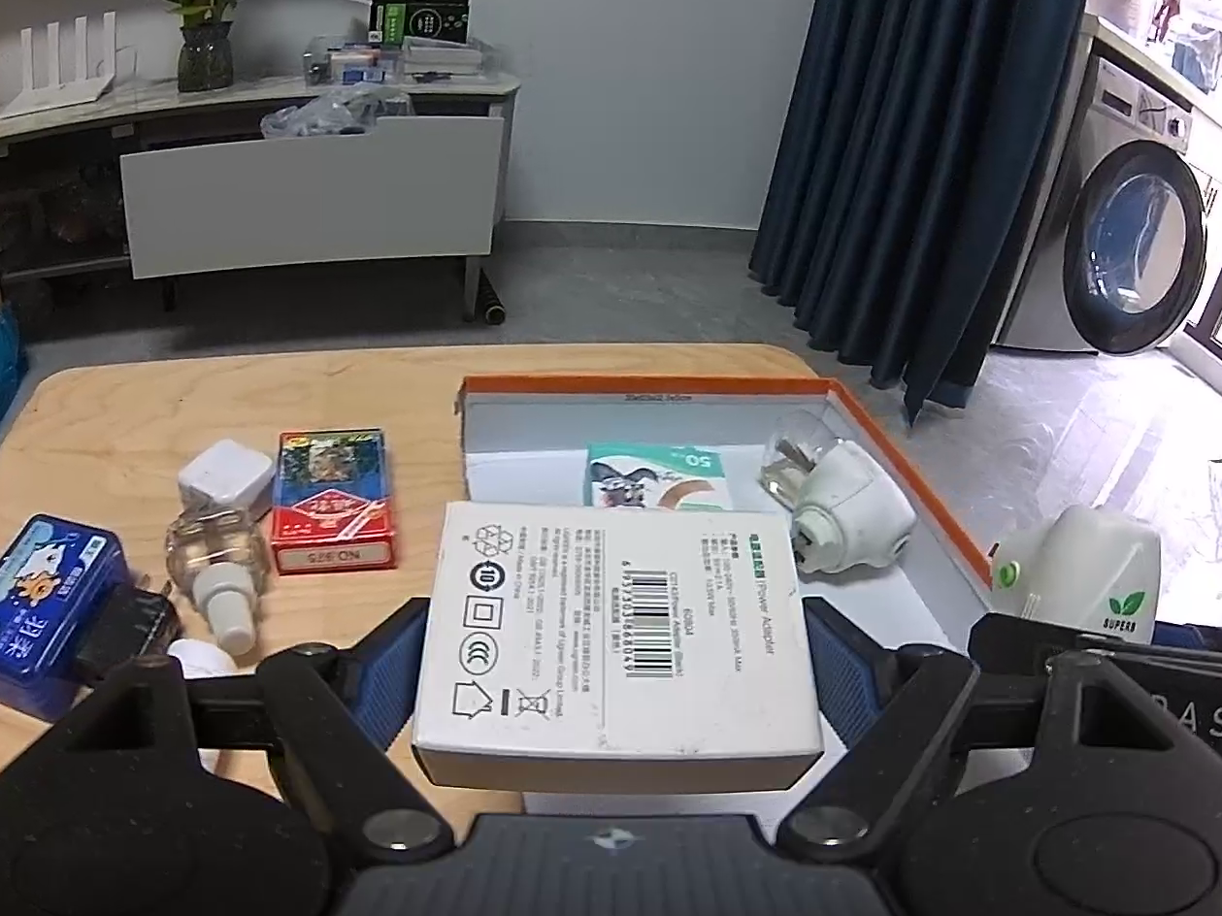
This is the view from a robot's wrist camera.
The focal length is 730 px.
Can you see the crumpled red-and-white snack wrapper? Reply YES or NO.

NO

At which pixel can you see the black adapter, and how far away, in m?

x=127, y=630, 0.237 m

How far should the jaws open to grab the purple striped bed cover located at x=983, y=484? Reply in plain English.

I don't see a purple striped bed cover.

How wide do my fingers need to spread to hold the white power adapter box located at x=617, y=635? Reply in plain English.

Something like 0.070 m.

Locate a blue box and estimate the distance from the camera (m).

x=35, y=605, 0.220 m

